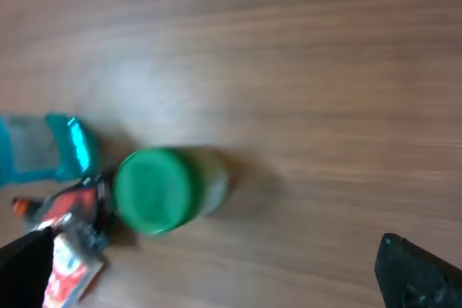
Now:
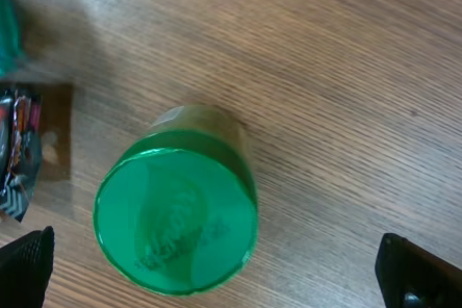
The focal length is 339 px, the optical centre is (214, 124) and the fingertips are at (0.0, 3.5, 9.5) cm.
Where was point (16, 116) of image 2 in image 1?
[98, 191]
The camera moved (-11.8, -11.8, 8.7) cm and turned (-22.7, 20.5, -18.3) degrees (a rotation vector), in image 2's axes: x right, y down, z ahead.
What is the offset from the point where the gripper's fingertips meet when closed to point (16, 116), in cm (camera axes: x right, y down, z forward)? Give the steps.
In image 1: (98, 191)
Lens distortion: small
With the camera's turn undone = (98, 191) rotated by (22.7, -20.5, 18.3) degrees = (-66, -19)
Shift in y = -19 - 116 = -135 px
Pixels from centre = -19 - 124 = -143 px
Depth = (focal length * move down - pixels from centre * move ahead) / shift = (339 * (-11.8) - (-143) * 8.7) / (-135) = (-4000.2 - (-1244.1)) / (-135) = -2756.1 / (-135) = 20.4 cm
Right of the camera = (x - centre x) * depth / focal length = (16 - 214) * 20.4 / 339 = -11.9 cm
Down from the camera = (y - centre y) * depth / focal length = (116 - 124) * 20.4 / 339 = -0.5 cm
From the fingertips = (right, down, depth) - fingertips = (-11.9, -0.5, 20.4) - (0.0, 3.5, 9.5) = (-11.9, -4.0, 10.9) cm
If I closed now, would that point be between the fingertips? no
